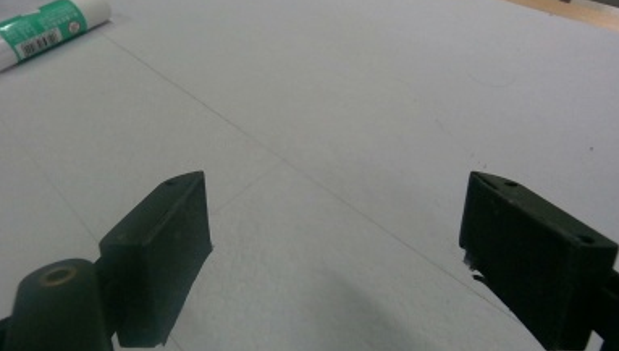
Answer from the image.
estimated 3D distance, the glue stick at <37, 28> to the point at <598, 254> = 32 cm.
the glue stick at <37, 28> camera depth = 24 cm.
camera depth of the point at <611, 151> = 21 cm.
true distance the point at <416, 277> to the point at <611, 151> = 16 cm.
the point at <12, 20> depth value = 23 cm.
range to the point at <416, 277> = 15 cm.
